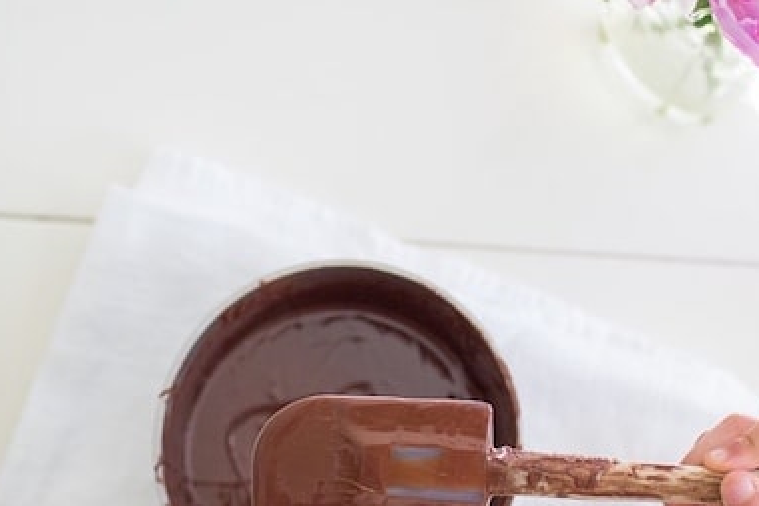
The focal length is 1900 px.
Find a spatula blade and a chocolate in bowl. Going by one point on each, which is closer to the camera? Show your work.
Spatula blade: at (377, 465), depth ≈ 76.3 cm
Chocolate in bowl: at (299, 365), depth ≈ 93.1 cm
Depths: 76.3 < 93.1
Closer to the camera: spatula blade
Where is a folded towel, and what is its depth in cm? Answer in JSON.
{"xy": [556, 367], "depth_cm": 95.9}
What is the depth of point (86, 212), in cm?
97.0
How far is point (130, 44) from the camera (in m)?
0.98
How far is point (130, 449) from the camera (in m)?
0.94
